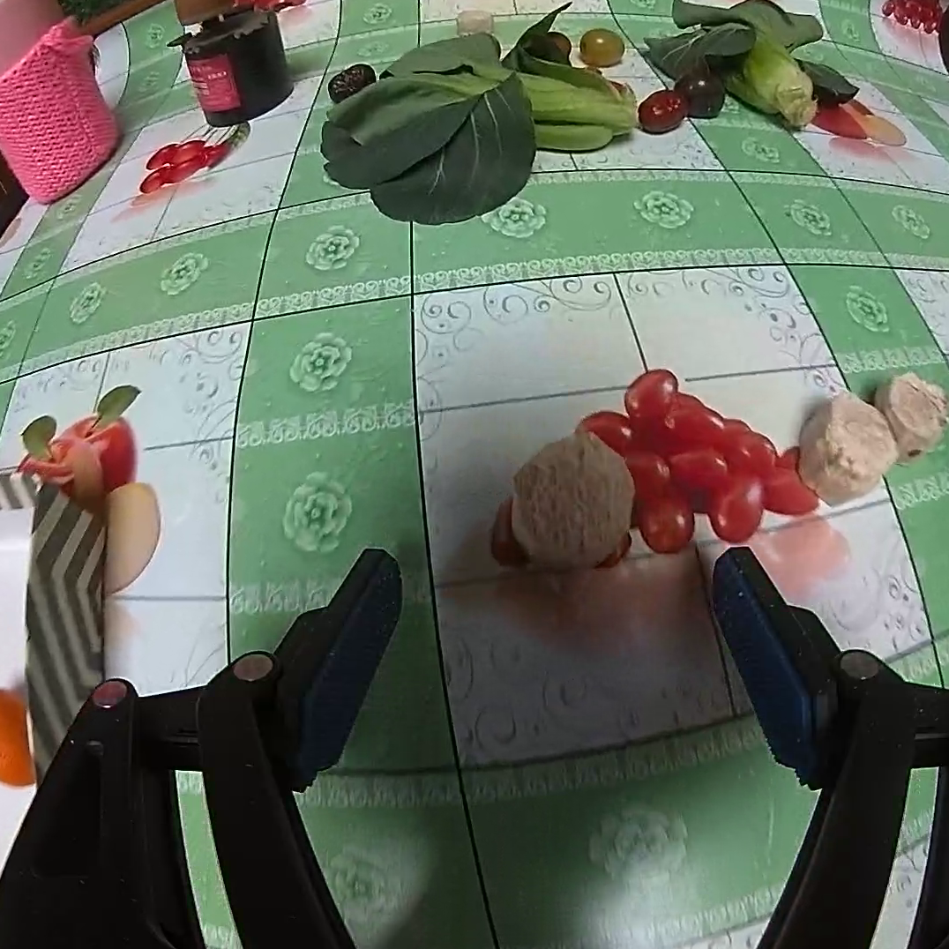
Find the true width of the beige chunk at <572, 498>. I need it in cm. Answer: Around 2.6 centimeters across.
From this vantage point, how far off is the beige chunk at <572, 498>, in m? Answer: That's 0.120 meters.
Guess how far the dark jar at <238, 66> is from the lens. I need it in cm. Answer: I'd say 20.7 centimeters.
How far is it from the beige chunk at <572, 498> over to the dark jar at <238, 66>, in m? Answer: Roughly 0.279 meters in a straight line.
